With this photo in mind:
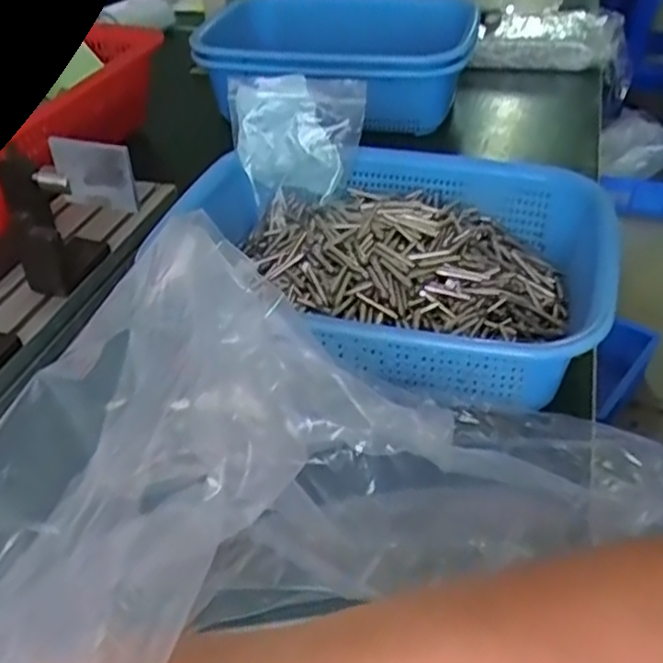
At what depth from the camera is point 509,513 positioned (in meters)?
0.334

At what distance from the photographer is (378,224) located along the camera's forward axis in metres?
0.480

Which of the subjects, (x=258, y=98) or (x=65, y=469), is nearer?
(x=65, y=469)

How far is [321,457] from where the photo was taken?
0.251 meters

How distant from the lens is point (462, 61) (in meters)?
0.697

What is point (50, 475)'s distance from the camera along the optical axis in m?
0.291

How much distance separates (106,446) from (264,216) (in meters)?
0.284

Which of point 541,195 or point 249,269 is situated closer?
point 249,269

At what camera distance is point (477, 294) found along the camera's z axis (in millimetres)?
446

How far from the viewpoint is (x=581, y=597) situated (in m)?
0.277

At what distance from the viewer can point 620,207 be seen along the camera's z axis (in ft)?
7.505

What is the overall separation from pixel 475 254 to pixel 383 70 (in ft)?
0.954

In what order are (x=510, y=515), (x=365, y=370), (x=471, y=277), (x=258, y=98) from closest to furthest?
(x=510, y=515) → (x=365, y=370) → (x=471, y=277) → (x=258, y=98)

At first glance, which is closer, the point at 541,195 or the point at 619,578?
the point at 619,578

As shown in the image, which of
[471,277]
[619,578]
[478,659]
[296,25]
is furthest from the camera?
[296,25]

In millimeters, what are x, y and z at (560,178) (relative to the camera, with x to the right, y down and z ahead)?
(159, -106, 488)

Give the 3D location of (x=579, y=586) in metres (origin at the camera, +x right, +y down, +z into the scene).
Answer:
(0.099, 0.101, 0.282)

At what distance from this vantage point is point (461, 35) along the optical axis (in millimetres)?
739

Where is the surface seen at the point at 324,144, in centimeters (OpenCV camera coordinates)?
(-0.5, -13.8, 51.5)

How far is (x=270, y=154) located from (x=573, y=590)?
36.3 centimetres

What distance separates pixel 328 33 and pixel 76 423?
0.659 m

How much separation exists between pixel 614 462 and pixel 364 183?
0.961 feet

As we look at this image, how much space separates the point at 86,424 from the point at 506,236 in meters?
0.335
